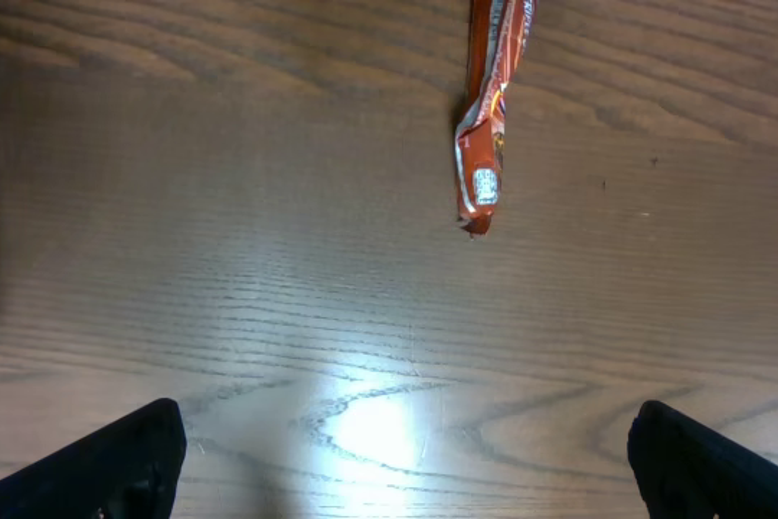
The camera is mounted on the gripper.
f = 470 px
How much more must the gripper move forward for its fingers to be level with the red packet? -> 214 mm
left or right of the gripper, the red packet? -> Right
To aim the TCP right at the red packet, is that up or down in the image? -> Up
